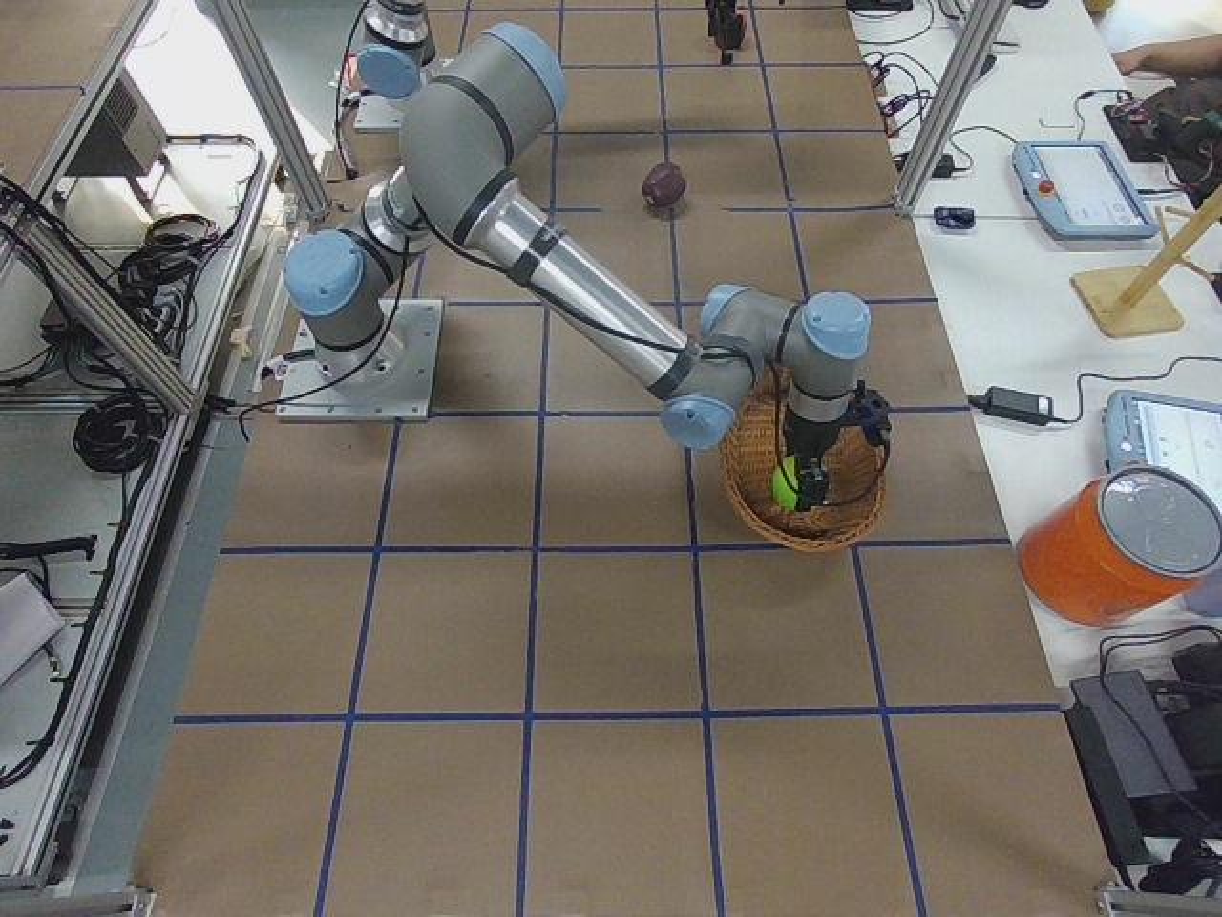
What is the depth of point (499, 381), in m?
1.22
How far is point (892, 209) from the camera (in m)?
1.40
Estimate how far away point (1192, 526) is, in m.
0.93
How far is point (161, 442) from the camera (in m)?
1.91
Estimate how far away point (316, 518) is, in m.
1.09
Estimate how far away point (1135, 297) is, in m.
1.36
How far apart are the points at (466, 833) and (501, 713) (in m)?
0.15
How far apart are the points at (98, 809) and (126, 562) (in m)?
0.56
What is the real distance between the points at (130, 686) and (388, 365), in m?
1.24
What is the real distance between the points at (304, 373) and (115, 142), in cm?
161.3
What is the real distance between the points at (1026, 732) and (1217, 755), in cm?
21.6
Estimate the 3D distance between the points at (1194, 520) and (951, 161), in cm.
98.5
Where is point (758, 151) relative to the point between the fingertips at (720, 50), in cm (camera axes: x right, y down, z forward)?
9.7, 15.9, 10.0
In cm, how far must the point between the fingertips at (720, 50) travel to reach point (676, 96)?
22.7
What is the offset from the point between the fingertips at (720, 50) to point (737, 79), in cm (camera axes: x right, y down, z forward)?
7.6, -6.2, 22.8
